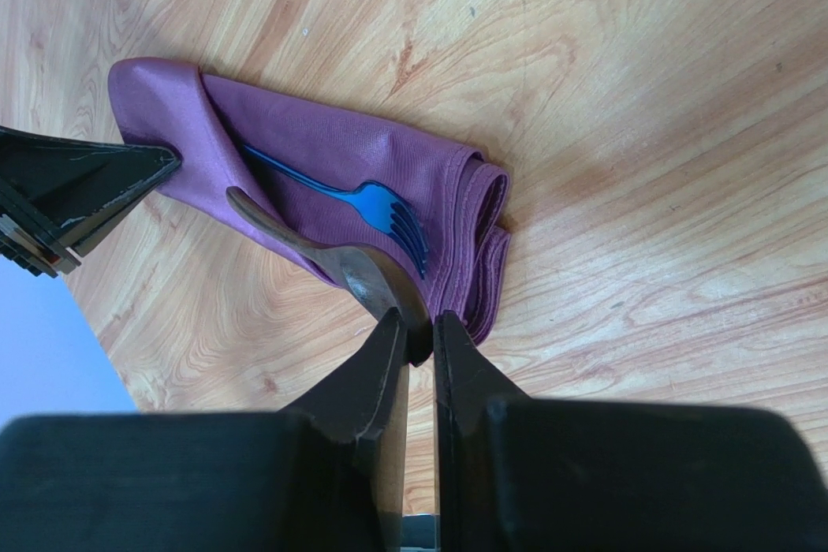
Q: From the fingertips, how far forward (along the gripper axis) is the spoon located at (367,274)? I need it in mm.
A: 26 millimeters
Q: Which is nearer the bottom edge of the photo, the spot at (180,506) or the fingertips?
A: the spot at (180,506)
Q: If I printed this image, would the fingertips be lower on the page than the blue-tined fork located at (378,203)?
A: yes
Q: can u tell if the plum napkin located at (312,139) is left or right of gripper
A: left
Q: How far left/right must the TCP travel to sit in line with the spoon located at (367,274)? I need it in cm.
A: left: 1.7 centimeters
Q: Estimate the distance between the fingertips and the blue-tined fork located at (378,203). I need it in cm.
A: 9.0 centimeters
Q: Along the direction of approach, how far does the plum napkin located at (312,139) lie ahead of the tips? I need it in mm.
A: 113 millimeters
